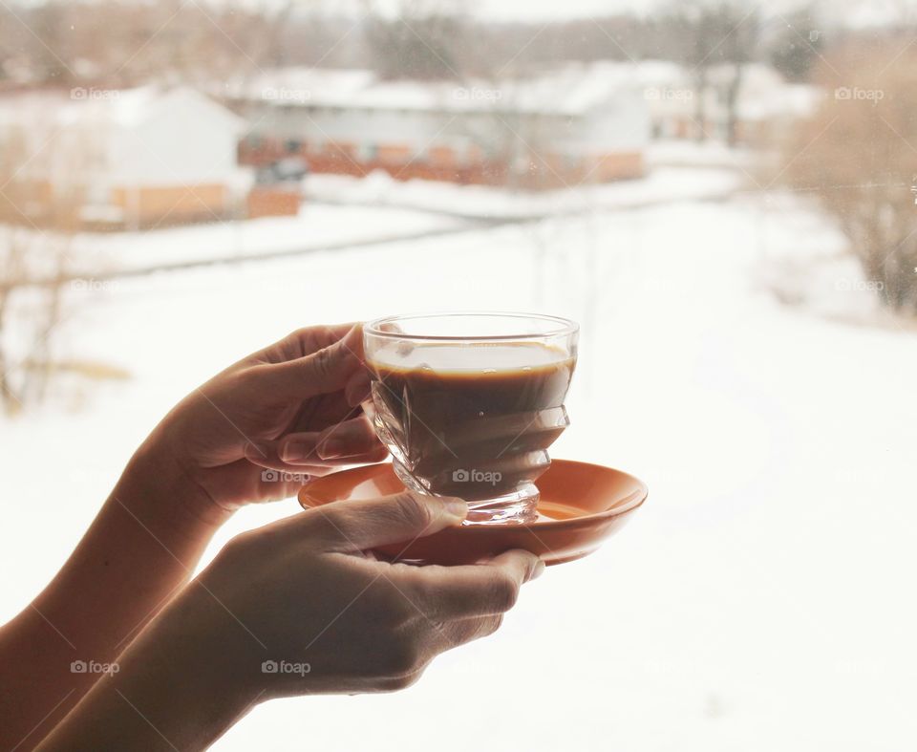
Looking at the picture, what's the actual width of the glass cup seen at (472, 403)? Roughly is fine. Around 4 inches, I'd say.
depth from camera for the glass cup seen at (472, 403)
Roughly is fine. I'd estimate 23 inches.
